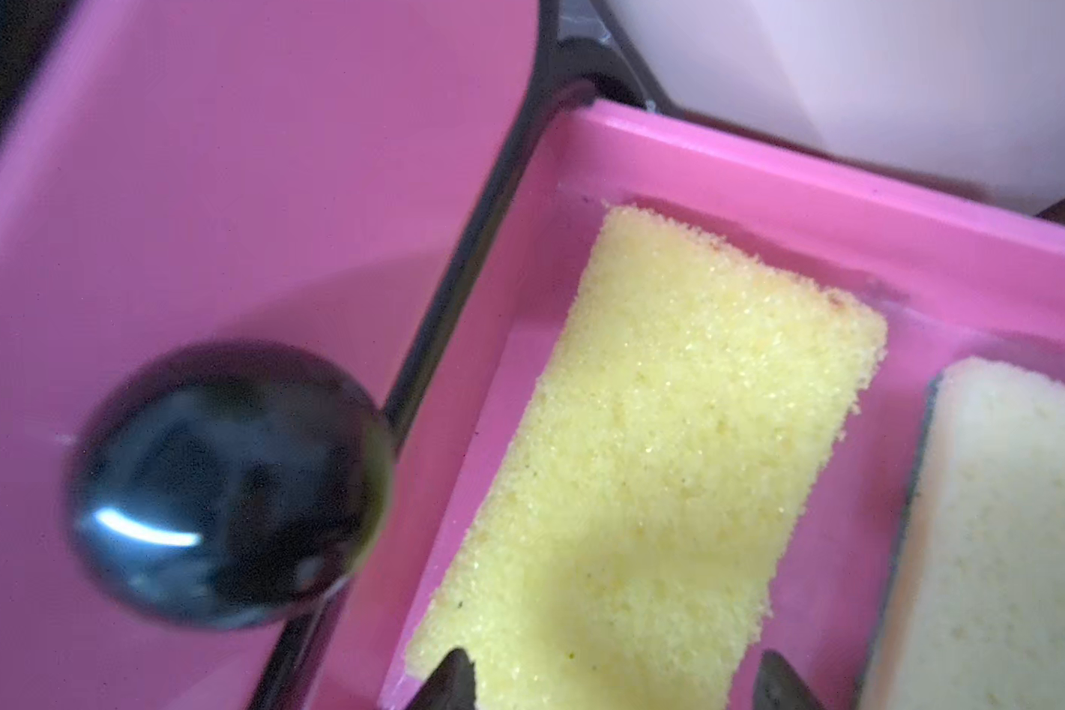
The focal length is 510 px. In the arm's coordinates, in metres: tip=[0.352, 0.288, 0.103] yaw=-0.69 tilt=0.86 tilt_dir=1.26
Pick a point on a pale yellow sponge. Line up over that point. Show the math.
Pale yellow sponge: at (602, 600)
Where the gripper would land: (643, 658)
Error right in the picture ≈ -0.008 m
Error up in the picture ≈ 0.011 m
Picture right, in the arm's axes = (cos(yaw), sin(yaw)) = (cos(-0.69), sin(-0.69)) = (0.771, -0.637)
Picture up, in the arm's axes = (-sin(yaw), cos(yaw)) = (0.637, 0.771)
Move = error right × picture right + error up × picture up = -0.008 × (0.771, -0.637) + 0.011 × (0.637, 0.771) = (0.001, 0.014) m
New position = tip + move = (0.352, 0.288) + (0.001, 0.014) = (0.353, 0.302) m
Distance to move = √(0.001² + 0.014²) = 0.014 m
Lined up before the move (within 0.02 m)? 0.014 < 0.02, so yes
